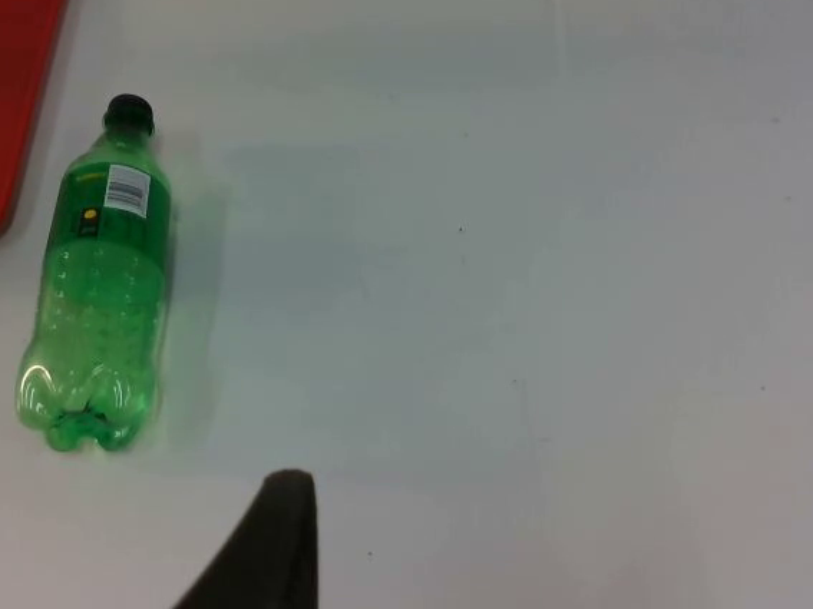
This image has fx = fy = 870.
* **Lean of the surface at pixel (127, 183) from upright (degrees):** 63 deg
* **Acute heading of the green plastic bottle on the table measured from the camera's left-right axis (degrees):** 87 deg
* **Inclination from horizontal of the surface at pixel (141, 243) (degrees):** 52 deg
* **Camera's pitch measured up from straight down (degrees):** 39 deg
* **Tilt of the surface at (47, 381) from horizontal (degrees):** 20 deg
